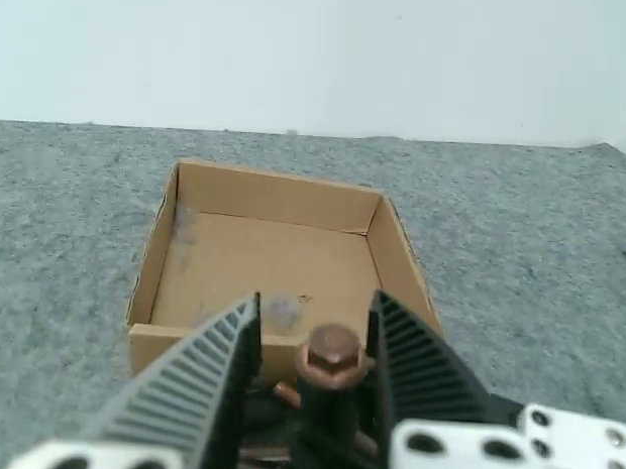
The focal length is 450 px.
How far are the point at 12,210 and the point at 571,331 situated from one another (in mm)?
430

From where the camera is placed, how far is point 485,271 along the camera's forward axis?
1.288ft

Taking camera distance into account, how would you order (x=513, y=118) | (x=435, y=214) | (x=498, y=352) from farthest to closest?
(x=513, y=118) → (x=435, y=214) → (x=498, y=352)

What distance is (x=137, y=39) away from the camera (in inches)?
16.37

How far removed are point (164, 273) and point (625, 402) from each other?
1.085 ft

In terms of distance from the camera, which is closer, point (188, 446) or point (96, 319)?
point (188, 446)

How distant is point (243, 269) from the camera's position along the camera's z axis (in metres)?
0.33

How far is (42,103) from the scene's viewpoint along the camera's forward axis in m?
0.42

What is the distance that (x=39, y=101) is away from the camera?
1.383 feet

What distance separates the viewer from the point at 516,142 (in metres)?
0.67

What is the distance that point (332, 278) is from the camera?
1.138ft

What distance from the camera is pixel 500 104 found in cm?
61.7

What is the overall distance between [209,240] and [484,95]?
0.43 m

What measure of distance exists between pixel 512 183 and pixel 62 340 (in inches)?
18.75

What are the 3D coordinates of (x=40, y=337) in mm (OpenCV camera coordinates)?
(-148, 56, 249)

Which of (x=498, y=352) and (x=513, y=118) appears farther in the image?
(x=513, y=118)

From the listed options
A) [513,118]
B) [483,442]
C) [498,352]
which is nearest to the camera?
[483,442]

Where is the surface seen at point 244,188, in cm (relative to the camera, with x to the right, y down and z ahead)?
(-5.4, -3.6, 35.7)

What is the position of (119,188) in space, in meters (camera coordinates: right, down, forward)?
(-0.157, -0.038, 0.370)

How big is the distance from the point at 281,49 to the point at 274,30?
2.0cm

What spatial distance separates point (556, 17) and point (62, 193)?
57.3 cm

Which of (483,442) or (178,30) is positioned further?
(178,30)

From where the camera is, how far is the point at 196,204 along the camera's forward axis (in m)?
0.36
